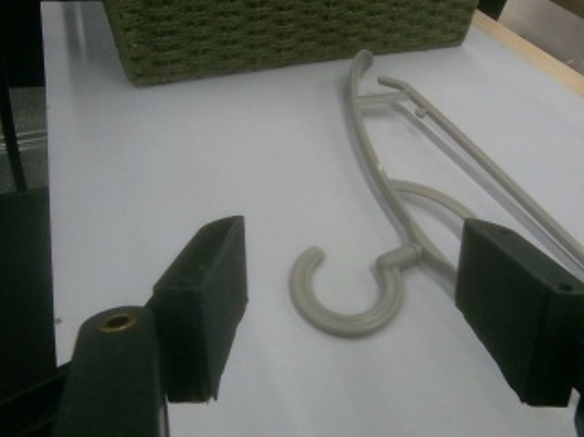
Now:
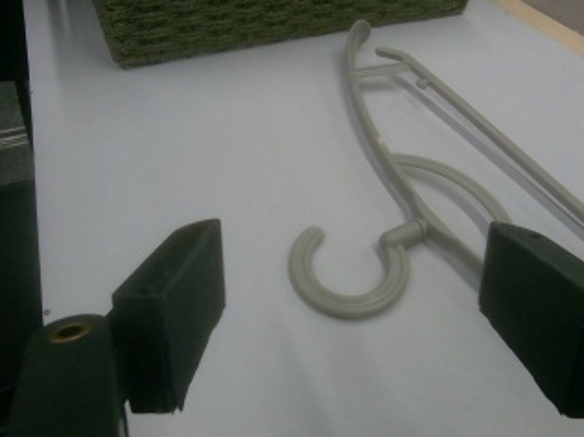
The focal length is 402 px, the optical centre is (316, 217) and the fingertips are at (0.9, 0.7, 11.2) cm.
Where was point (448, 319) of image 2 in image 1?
[439, 340]
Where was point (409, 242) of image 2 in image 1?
[405, 265]
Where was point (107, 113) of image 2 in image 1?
[120, 129]
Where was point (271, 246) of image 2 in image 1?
[273, 265]
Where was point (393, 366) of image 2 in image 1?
[386, 382]
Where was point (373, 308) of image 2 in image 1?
[369, 327]
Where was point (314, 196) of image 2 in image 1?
[315, 218]
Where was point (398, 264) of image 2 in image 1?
[394, 286]
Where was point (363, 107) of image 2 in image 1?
[364, 134]
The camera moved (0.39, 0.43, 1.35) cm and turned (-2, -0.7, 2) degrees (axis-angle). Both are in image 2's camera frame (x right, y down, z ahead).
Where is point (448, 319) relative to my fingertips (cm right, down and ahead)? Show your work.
In image 1: (439, 340)
Lens distortion: small
Corrected for the turn = (439, 340) rotated by (2, 0.7, -2) degrees = (447, 321)
Parallax in y = 321 - 319 = 2 px, too small to triangulate
Depth ≈ 20.8 cm
Right of the camera = (x - centre x) · depth / focal length = (448 - 316) · 20.8 / 402 = 6.8 cm
Down from the camera = (y - centre y) · depth / focal length = (319 - 217) · 20.8 / 402 = 5.3 cm
From the fingertips = (right, down, depth) - fingertips = (6.8, 5.3, 20.8) - (0.9, 0.7, 11.2) = (5.9, 4.6, 9.6) cm
If I closed now, would that point be between the fingertips? no
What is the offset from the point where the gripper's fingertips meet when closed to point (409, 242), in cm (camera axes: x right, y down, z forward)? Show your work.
In image 1: (405, 265)
Lens distortion: small
Corrected for the turn = (405, 265) rotated by (2, 0.7, -2) degrees = (411, 248)
Parallax in y = 248 - 242 = 6 px, too small to triangulate
Depth ≈ 23.0 cm
Right of the camera = (x - centre x) · depth / focal length = (409 - 316) · 23.0 / 402 = 5.3 cm
Down from the camera = (y - centre y) · depth / focal length = (242 - 217) · 23.0 / 402 = 1.4 cm
From the fingertips = (right, down, depth) - fingertips = (5.3, 1.4, 23.0) - (0.9, 0.7, 11.2) = (4.4, 0.7, 11.8) cm
If I closed now, would that point be between the fingertips? no
